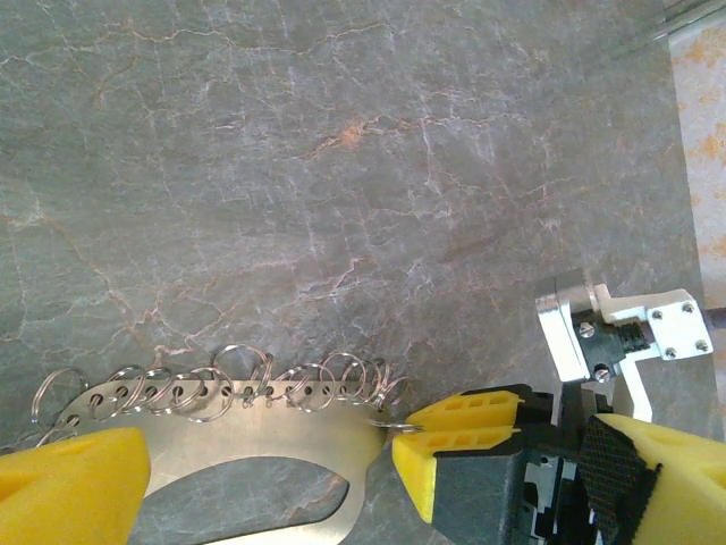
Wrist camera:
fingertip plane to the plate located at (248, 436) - 0.073 metres.
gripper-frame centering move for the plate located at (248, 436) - Left by 0.050 metres / down by 0.076 metres.
